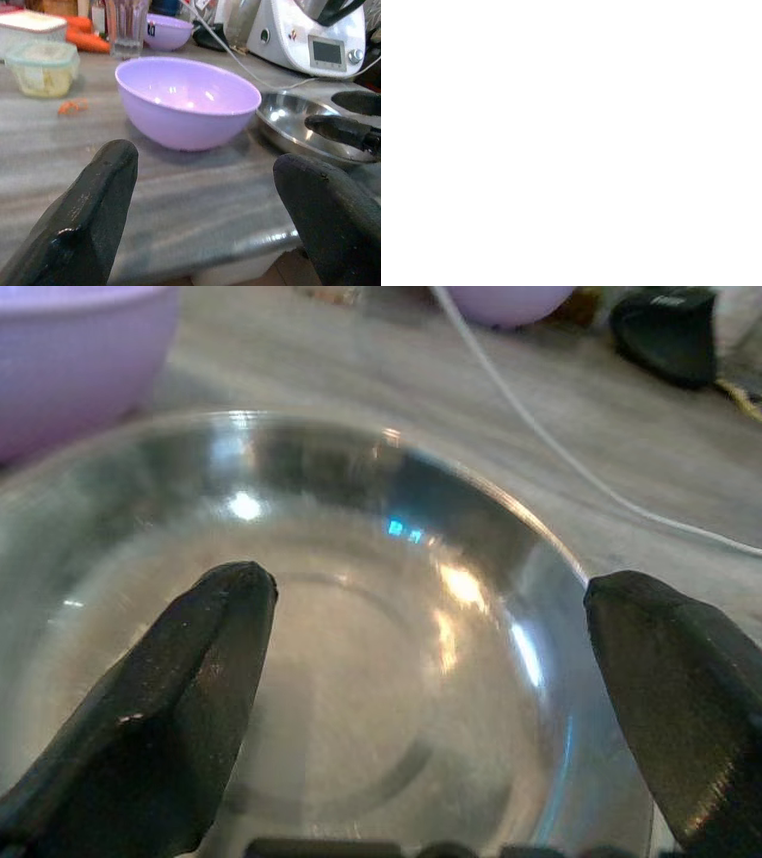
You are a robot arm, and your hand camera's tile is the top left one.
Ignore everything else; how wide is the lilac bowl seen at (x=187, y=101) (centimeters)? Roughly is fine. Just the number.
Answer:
12
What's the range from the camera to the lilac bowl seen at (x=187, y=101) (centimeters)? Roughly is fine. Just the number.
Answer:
30
